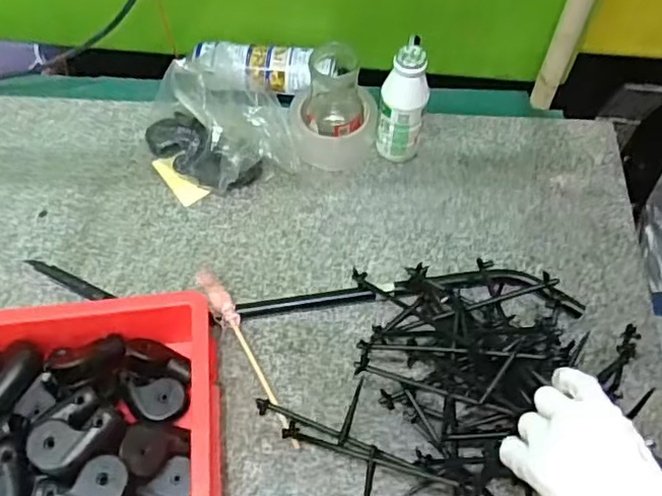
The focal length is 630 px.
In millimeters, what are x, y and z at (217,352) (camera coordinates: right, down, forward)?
(-111, 102, 616)

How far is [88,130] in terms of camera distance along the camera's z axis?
0.76 meters

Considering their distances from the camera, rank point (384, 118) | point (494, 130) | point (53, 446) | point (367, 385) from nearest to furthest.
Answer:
point (53, 446), point (367, 385), point (384, 118), point (494, 130)

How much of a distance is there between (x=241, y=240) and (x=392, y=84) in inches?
9.06

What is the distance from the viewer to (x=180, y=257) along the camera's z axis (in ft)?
2.21

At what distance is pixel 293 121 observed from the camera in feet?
2.37

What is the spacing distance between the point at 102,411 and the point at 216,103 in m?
0.36

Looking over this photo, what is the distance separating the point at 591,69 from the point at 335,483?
779mm

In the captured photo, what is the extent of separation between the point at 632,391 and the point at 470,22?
459 mm

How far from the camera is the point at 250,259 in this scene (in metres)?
0.67

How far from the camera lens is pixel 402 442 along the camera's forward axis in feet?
1.91

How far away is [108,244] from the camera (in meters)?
0.68

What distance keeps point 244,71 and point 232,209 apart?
18.2cm

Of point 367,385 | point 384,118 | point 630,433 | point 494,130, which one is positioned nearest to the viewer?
point 630,433

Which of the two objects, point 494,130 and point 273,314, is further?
point 494,130

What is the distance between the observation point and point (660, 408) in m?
0.59

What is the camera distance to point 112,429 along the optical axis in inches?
20.93

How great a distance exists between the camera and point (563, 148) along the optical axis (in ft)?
2.44

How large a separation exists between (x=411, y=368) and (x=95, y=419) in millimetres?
289

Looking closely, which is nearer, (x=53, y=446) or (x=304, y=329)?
(x=53, y=446)

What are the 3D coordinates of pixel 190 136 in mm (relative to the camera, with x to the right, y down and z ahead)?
(-158, -125, 706)

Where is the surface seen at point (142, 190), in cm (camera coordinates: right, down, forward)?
(-21.4, -6.5, 71.4)

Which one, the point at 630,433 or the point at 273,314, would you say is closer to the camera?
the point at 630,433
